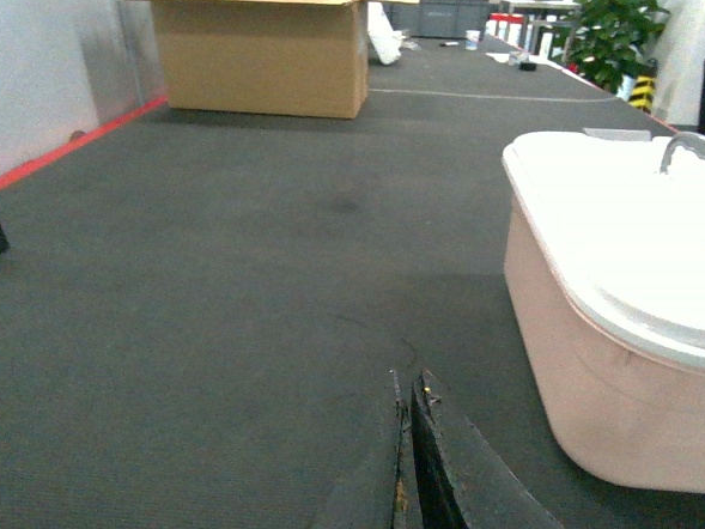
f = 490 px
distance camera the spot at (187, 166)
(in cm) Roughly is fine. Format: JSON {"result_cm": 85}
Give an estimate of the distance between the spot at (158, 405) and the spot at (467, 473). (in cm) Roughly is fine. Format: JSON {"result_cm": 36}
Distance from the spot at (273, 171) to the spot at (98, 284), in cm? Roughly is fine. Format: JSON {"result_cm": 38}
